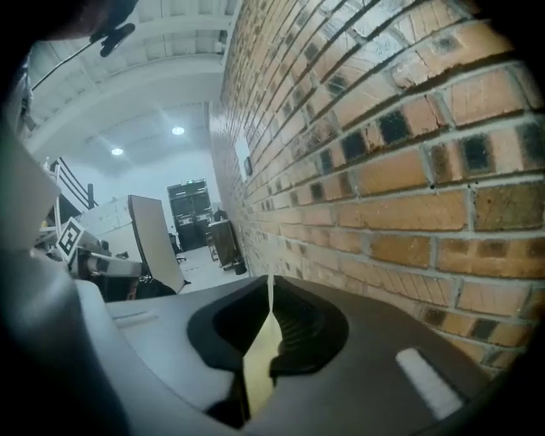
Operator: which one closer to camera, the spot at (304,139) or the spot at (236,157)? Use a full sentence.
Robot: In the depth comparison of the spot at (304,139) and the spot at (236,157), the closer one is the spot at (304,139).
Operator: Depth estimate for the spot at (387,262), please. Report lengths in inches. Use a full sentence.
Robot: Relative to the camera, the spot at (387,262) sits at a depth of 6.9 inches.
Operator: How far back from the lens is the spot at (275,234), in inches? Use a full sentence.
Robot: The range from the camera to the spot at (275,234) is 24.5 inches.
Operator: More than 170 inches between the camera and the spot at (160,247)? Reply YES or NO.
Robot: NO
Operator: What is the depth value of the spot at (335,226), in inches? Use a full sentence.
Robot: From the lens, the spot at (335,226) is about 10.9 inches away.
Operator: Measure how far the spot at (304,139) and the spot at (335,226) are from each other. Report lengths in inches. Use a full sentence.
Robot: The distance from the spot at (304,139) to the spot at (335,226) is 8.8 inches.
